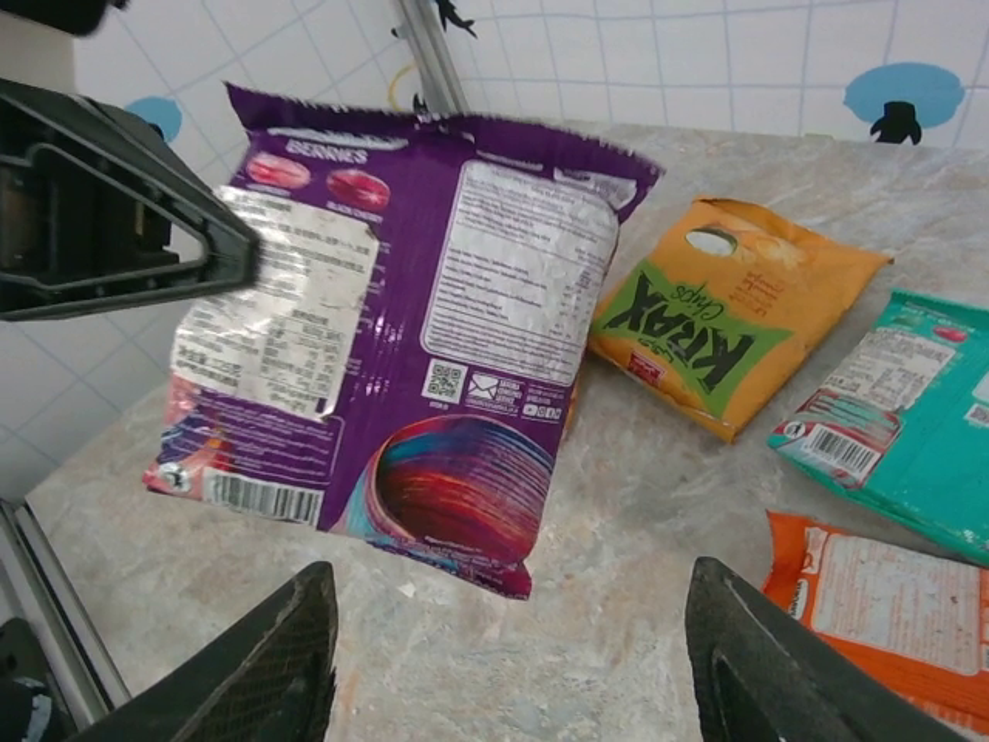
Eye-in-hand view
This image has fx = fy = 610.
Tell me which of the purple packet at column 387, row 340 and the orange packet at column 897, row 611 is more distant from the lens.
The orange packet.
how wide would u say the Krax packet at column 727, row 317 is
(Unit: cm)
14.1 cm
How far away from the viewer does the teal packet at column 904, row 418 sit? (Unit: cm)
32.5 cm from the camera.
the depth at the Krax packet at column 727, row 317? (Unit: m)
Close to 0.419 m.
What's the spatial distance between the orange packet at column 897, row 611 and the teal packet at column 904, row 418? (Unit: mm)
approx 107 mm
